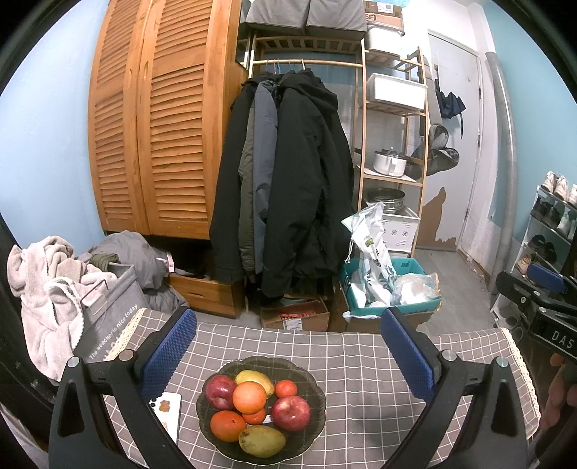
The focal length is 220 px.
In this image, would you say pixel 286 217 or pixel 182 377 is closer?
pixel 182 377

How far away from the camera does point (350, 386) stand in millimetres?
381

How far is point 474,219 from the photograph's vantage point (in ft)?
4.802

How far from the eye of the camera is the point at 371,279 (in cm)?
72.3

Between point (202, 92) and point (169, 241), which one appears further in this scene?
point (169, 241)

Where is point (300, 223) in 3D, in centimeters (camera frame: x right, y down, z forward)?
(3.9, -5.9, 65.3)

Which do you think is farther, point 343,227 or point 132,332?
point 343,227

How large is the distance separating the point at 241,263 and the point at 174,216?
1.143ft

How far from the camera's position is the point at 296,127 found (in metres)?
0.596

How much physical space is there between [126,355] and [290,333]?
1.643 ft

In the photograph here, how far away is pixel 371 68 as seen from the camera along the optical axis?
819mm

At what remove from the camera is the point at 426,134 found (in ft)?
2.367

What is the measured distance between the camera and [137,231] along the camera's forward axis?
2.815ft

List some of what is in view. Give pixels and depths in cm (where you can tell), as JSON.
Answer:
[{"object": "desk", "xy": [361, 378], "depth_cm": 39.4}, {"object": "phone", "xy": [167, 411], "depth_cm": 30.5}, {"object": "dark glass bowl", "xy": [305, 436]}]

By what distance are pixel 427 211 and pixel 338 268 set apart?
1.347 metres

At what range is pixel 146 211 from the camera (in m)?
0.815

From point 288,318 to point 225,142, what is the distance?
2.353 feet

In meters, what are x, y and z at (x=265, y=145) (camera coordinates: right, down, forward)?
(-0.065, -0.295, 0.616)
